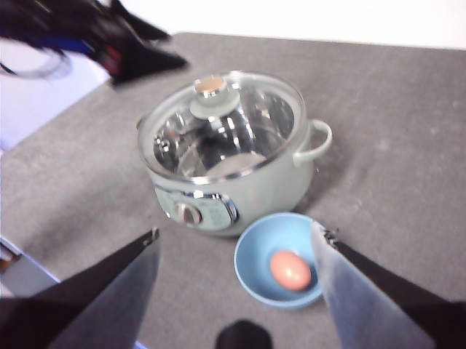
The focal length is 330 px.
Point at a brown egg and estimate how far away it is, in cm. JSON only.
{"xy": [290, 269], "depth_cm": 39.1}
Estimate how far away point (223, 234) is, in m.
0.451
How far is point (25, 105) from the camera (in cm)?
131.0
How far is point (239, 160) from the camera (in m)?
0.556
